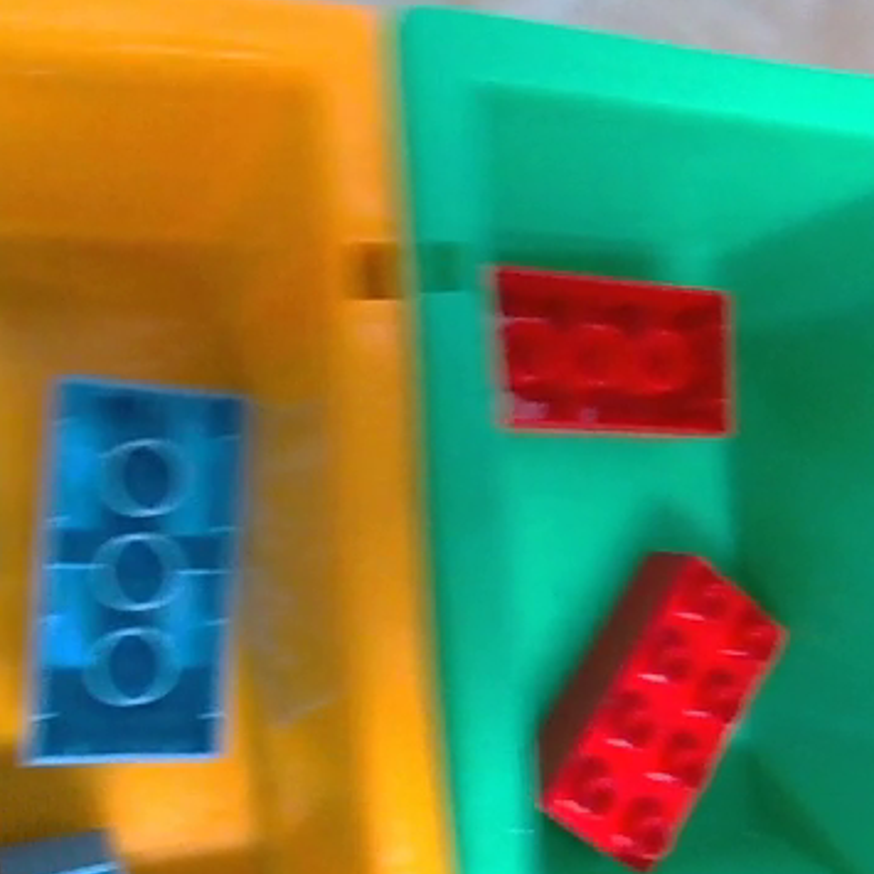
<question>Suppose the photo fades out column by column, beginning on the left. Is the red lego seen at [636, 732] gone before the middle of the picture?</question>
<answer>no</answer>
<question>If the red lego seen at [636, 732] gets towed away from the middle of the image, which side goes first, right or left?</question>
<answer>right</answer>
